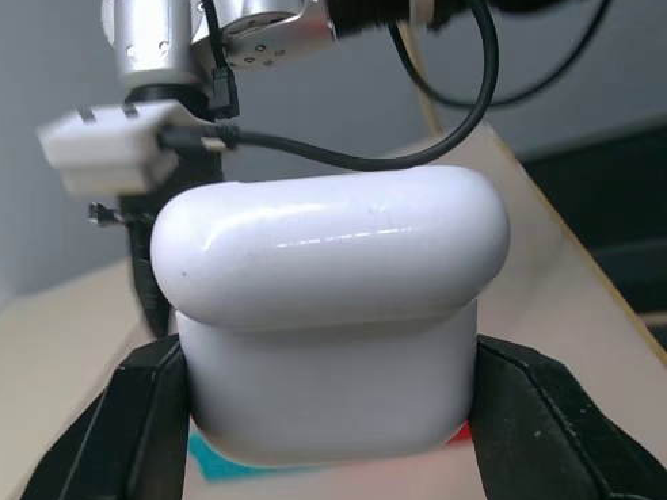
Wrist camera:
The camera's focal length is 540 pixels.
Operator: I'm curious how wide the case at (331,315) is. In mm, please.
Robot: Roughly 48 mm.
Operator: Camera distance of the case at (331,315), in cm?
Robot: Roughly 7.5 cm.
